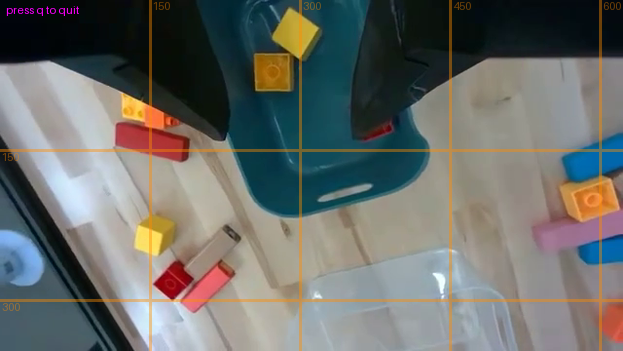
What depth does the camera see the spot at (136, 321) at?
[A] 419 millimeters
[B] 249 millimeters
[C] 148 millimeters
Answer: [A]
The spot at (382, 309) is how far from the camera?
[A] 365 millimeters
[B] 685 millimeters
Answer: [A]
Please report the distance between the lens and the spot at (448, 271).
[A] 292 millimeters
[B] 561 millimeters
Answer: [A]
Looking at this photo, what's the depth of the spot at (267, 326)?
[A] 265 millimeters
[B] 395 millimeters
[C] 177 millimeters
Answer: [B]
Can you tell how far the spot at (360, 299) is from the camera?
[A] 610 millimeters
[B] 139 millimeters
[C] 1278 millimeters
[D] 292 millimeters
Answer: [D]
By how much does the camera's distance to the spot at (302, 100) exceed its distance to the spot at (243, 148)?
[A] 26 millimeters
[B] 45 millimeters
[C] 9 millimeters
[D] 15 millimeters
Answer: [B]
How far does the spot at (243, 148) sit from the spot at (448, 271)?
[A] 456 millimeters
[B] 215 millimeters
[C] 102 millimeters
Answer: [B]
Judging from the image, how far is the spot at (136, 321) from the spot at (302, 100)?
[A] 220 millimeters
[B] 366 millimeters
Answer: [B]
